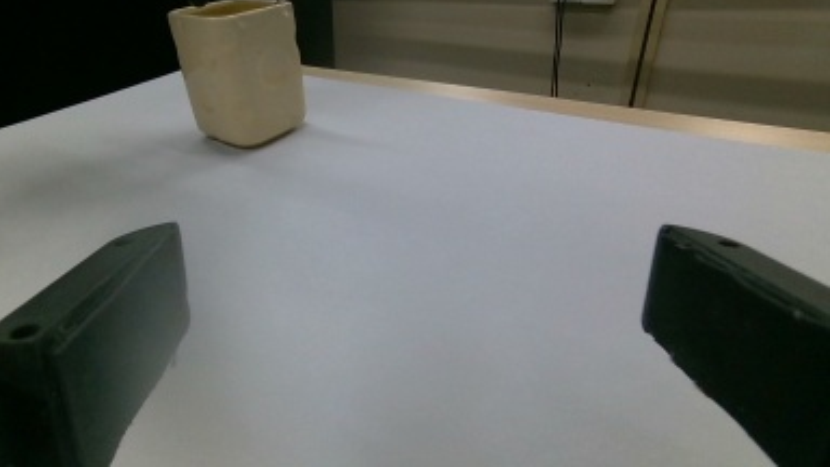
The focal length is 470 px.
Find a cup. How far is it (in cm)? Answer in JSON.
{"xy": [232, 35], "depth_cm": 34.9}
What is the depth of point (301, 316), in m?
0.230
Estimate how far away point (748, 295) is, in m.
0.072
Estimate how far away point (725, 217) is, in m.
0.272
